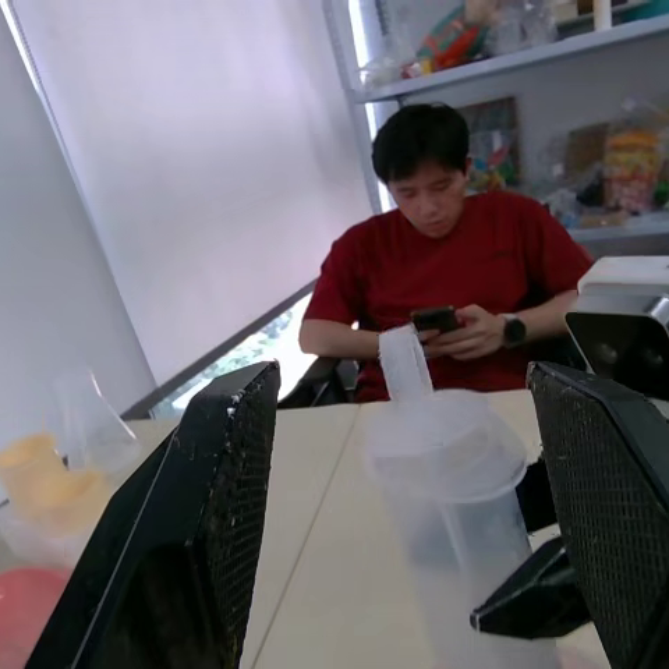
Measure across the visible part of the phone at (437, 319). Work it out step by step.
Actual span ≈ 7.8 cm
Edges: (411, 319), (457, 319)
Span in pixels = 457 − 411 = 46 px
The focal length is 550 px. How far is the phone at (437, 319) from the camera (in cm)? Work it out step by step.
Distance = focal length × actual span ÷ span in pixels = 550 × 7.8 ÷ 46 = 93.3 cm
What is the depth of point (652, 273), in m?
0.19
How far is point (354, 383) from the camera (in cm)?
122.0
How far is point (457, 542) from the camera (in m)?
0.17
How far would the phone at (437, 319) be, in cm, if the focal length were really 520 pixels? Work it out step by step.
Distance = focal length × actual span ÷ span in pixels = 520 × 7.8 ÷ 46 = 88.2 cm
